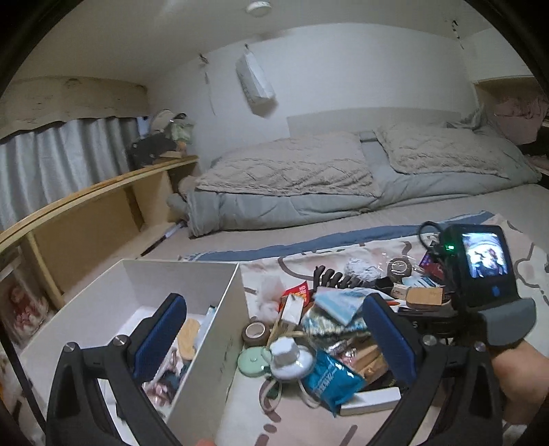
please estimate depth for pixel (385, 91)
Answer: Roughly 849 mm
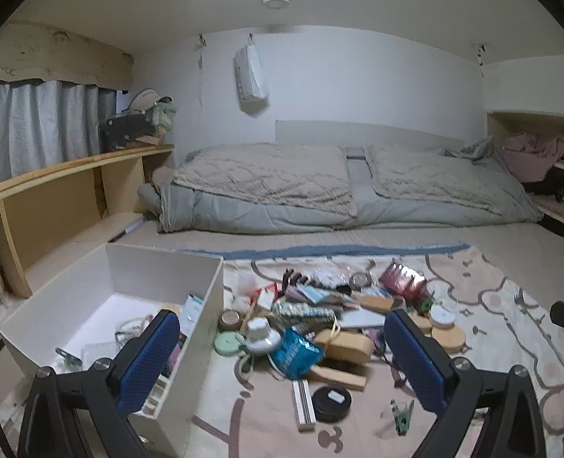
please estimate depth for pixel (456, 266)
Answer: Roughly 528 mm
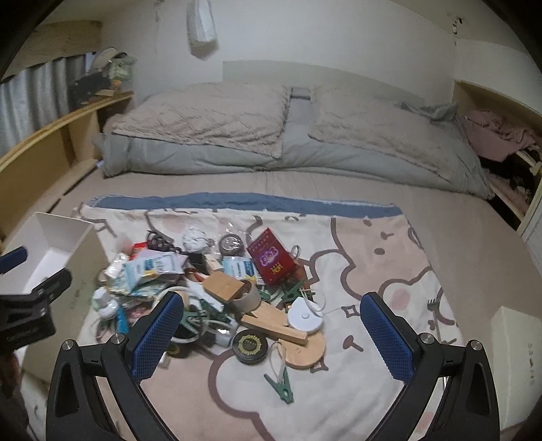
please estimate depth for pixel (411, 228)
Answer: Roughly 437 mm
